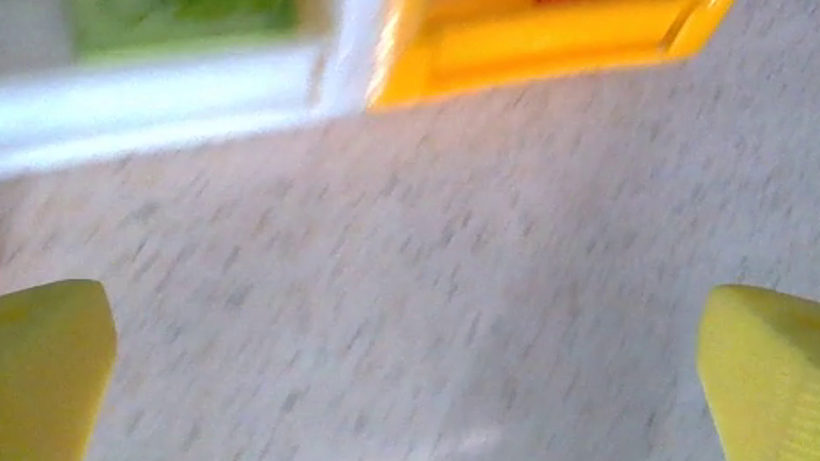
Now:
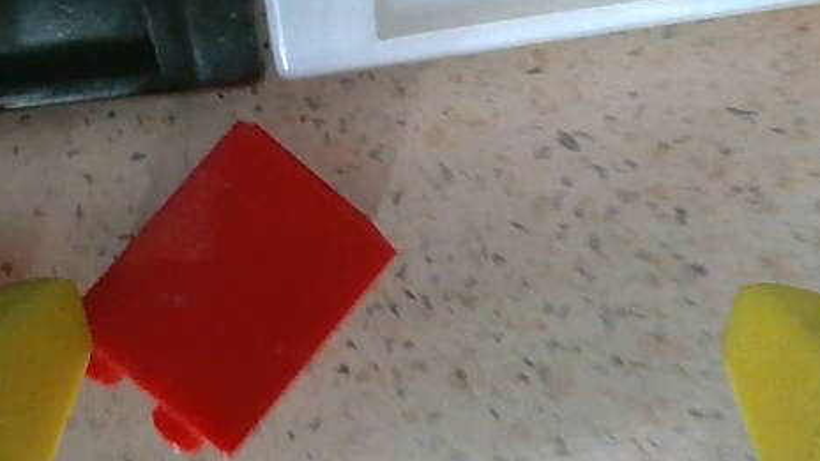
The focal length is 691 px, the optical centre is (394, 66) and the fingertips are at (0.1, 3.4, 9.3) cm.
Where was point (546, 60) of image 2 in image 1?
[133, 155]
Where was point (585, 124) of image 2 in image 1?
[161, 198]
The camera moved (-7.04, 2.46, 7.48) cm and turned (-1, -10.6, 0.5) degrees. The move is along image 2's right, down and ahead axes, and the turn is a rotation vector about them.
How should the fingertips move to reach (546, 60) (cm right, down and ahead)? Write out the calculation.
Same point in image 1: (133, 155)
Lens distortion: small
With the camera's turn undone = (133, 155) rotated by (1, 10.6, -0.5) degrees = (272, 140)
Parallax in x = 272 − 546 = -274 px
Pixels from centre = 272 − 394 = -122 px
Depth = (focal length × move right − pixels from centre × move ahead) / parallax = (691 × (-7.04) − (-122) × 7.48) / (-274) = (-4864.64 − (-912.56)) / (-274) = -3952.08 / (-274) = 14.4 cm
Right of the camera = (x − centre x) × depth / focal length = (546 − 394) × 14.4 / 691 = 3.2 cm
Down from the camera = (y − centre y) × depth / focal length = (60 − 66) × 14.4 / 691 = -0.1 cm
Offset = (right, down, depth) − fingertips = (3.2, -0.1, 14.4) − (0.1, 3.4, 9.3) = (3.1, -3.5, 5.1) cm
Between the fingers? no
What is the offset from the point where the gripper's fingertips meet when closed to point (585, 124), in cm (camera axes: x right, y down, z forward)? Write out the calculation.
Same point in image 1: (161, 198)
Lens distortion: small
With the camera's turn undone = (161, 198) rotated by (1, 10.6, -0.5) degrees = (298, 182)
Parallax in x = 298 − 585 = -287 px
Pixels from centre = 298 − 394 = -96 px
Depth = (focal length × move right − pixels from centre × move ahead) / parallax = (691 × (-7.04) − (-96) × 7.48) / (-287) = (-4864.64 − (-718.08)) / (-287) = -4146.56 / (-287) = 14.4 cm
Right of the camera = (x − centre x) × depth / focal length = (585 − 394) × 14.4 / 691 = 4.0 cm
Down from the camera = (y − centre y) × depth / focal length = (124 − 66) × 14.4 / 691 = 1.2 cm
Offset = (right, down, depth) − fingertips = (4.0, 1.2, 14.4) − (0.1, 3.4, 9.3) = (3.9, -2.2, 5.1) cm
Between the fingers? no
